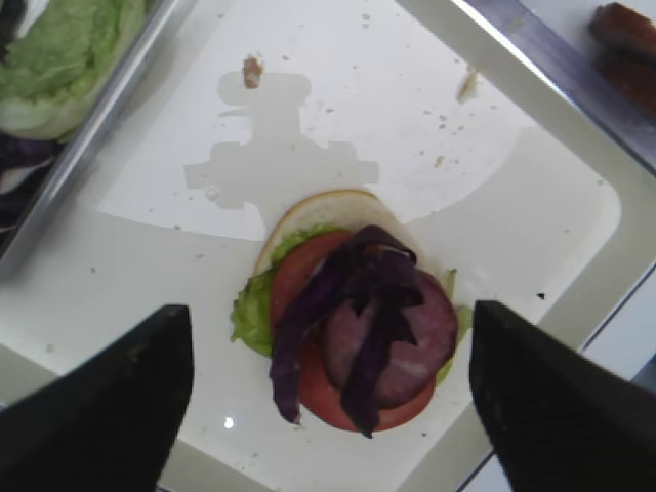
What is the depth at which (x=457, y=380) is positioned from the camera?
0.870 feet

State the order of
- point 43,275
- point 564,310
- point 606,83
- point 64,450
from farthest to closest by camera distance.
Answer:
1. point 564,310
2. point 43,275
3. point 606,83
4. point 64,450

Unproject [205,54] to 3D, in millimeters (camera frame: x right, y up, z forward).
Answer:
(-52, 71, 213)

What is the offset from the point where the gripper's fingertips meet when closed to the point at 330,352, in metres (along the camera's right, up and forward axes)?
(-0.001, -0.026, 0.088)

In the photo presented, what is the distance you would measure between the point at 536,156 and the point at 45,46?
0.700ft

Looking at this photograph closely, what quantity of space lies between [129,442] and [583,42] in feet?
0.775

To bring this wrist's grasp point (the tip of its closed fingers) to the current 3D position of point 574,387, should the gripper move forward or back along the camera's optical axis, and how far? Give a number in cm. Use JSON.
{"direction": "back", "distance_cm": 4.2}

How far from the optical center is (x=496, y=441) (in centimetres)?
10.7

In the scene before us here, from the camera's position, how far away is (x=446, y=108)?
22.9cm

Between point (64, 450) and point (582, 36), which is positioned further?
point (582, 36)

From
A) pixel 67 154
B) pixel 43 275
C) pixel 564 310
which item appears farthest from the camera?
pixel 564 310

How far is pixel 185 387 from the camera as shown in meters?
0.114

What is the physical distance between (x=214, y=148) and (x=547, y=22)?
0.158 metres

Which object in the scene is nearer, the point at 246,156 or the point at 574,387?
the point at 574,387

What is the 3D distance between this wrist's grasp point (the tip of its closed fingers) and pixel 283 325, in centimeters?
9.0

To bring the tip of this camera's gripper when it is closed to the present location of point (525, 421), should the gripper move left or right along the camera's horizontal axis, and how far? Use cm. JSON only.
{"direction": "right", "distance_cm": 3.5}

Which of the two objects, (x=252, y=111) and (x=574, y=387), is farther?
(x=252, y=111)

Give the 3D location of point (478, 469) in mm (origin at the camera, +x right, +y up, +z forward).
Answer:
(74, -123, 251)

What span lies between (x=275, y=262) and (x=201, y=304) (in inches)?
1.88

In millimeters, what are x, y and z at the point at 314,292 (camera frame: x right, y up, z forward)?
(-6, -29, 202)

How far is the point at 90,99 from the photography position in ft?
0.595

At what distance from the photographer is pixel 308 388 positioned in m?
0.221

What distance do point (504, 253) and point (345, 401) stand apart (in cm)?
10.8

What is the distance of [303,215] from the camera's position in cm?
22.1

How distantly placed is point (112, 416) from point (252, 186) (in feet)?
0.510

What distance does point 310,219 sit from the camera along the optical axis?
221 millimetres

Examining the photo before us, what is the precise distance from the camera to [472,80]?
0.227 m
